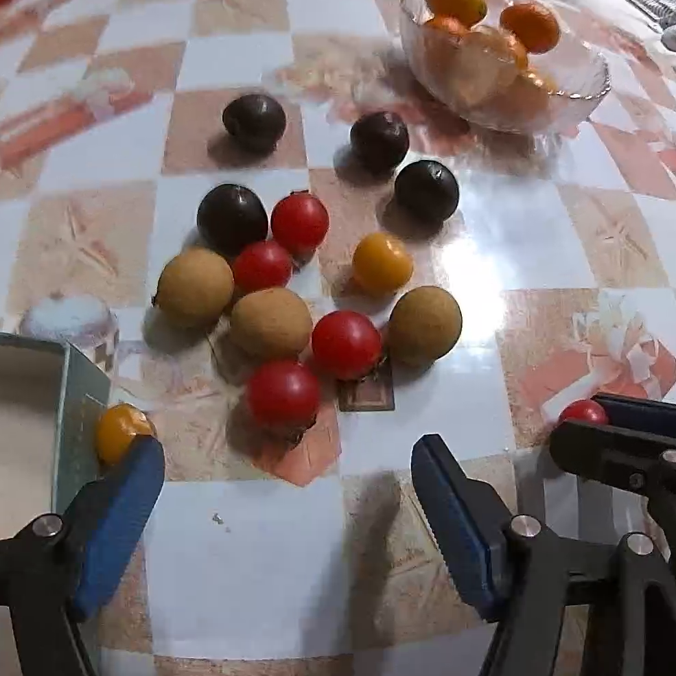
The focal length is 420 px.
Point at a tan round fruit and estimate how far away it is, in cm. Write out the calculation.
Pixel: (270, 322)
Opposite edges: (230, 323), (312, 323)
Size in the image = 312 − 230 = 82 px
True size ≈ 2.6 cm
Distance from the camera = focal length × true size ÷ size in the image = 420 × 2.6 ÷ 82 = 13.3 cm
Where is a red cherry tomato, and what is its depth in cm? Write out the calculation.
Pixel: (346, 344)
Opposite edges: (311, 344), (381, 344)
Size in the image = 381 − 311 = 70 px
True size ≈ 2.2 cm
Distance from the camera = focal length × true size ÷ size in the image = 420 × 2.2 ÷ 70 = 13.2 cm
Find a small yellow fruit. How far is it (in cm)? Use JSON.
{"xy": [121, 422], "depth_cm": 12.1}
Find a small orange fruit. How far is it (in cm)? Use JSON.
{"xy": [530, 22], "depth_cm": 16.8}
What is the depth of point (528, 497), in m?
0.128
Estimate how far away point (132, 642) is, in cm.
10.7
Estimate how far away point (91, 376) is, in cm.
12.4
